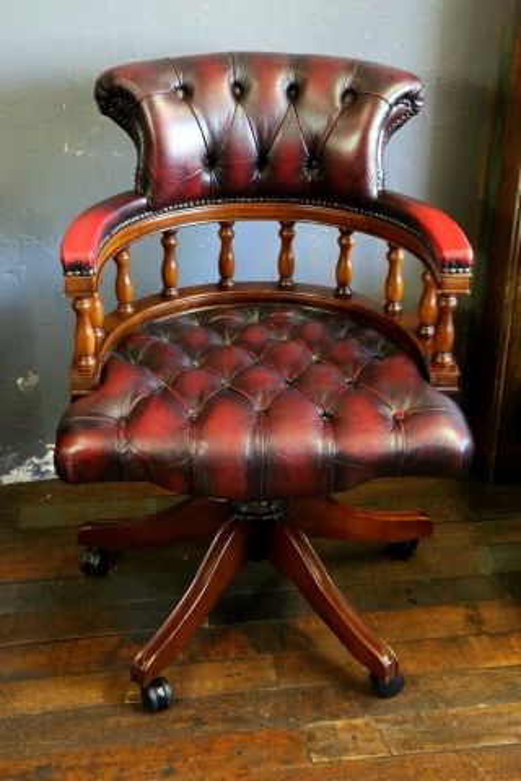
Length of the straight line joining the wooden chair leg at [194, 601] and the leather seat cushion at [261, 409]? About 1 ft
Is distance camera to the four-star wooden base at [258, 544] smaller than 10 ft? (Y/N) Y
Looking at this photo, would you say pixel [292, 622] is nearer to the camera than the leather seat cushion? (Y/N) N
What distance is the red leather office chair from the camera at? About 6 ft
I'd like the distance from the camera to the wooden chair leg at [194, 601]. About 6 ft
Distance from the red leather office chair at [261, 342] to the four-star wooden base at [258, 544]? About 1 ft
